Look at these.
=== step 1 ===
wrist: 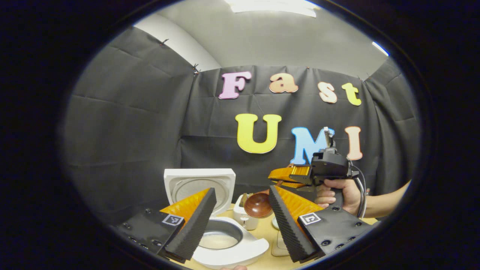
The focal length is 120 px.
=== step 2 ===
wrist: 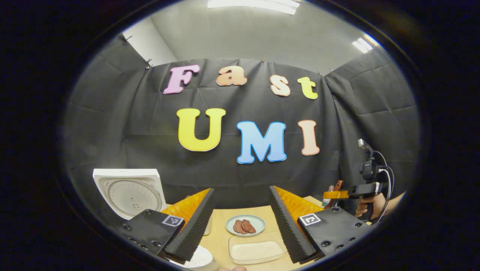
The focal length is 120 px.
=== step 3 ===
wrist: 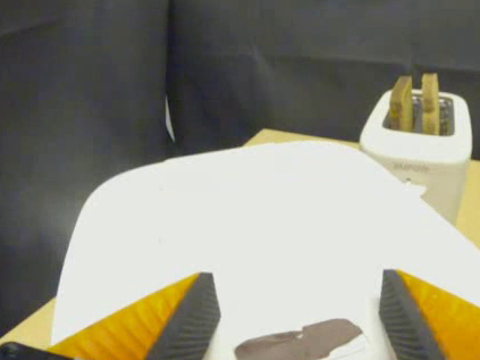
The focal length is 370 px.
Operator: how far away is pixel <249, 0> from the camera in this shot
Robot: 77.2 cm
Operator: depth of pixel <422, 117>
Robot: 42.9 cm
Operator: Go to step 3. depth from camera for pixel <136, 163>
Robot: 102.2 cm
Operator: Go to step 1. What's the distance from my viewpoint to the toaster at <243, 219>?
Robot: 47.0 cm
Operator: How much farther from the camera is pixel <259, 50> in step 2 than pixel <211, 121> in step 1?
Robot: 99.5 cm
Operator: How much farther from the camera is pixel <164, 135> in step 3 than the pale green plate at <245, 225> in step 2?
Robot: 58.4 cm
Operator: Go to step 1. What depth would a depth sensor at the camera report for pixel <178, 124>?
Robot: 104.5 cm
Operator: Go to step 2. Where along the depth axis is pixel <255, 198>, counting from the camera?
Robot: 78.4 cm
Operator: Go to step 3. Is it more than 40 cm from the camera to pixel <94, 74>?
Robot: yes
